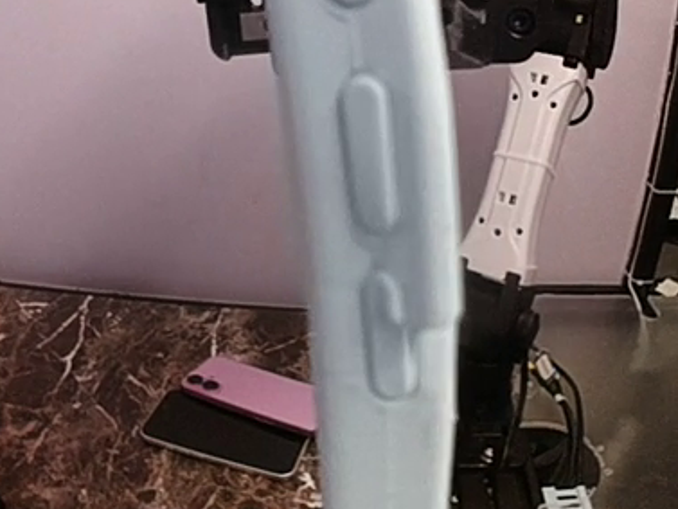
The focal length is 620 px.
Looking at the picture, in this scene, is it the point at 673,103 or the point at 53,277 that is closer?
the point at 673,103

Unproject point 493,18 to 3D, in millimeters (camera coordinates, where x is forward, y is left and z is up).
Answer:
(145, -39, 59)

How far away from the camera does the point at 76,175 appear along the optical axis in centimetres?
74.1

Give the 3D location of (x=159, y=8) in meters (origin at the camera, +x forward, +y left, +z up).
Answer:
(0.634, 0.204, 0.272)

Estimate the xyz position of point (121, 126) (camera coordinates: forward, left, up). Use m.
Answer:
(0.705, 0.264, 0.150)

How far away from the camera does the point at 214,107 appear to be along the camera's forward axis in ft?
2.247

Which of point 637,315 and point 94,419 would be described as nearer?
point 94,419

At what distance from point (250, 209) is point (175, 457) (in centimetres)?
32.9

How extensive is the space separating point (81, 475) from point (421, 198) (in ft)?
1.756

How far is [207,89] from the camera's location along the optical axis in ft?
2.216

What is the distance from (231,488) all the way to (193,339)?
21.9cm

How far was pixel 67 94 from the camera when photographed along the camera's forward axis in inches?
27.18

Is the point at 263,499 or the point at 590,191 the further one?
the point at 590,191

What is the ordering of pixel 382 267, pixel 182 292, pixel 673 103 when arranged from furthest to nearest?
pixel 182 292 → pixel 673 103 → pixel 382 267

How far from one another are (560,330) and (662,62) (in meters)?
0.337

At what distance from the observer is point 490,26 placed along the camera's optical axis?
14.4 centimetres

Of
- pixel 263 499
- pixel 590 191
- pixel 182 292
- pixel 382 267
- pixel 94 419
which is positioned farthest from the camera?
pixel 182 292

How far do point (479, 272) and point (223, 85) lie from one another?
364mm

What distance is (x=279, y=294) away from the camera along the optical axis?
0.797 meters

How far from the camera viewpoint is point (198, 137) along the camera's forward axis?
2.310 feet

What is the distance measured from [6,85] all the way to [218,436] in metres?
0.513

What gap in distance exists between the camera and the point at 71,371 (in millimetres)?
605

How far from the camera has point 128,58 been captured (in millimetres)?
664
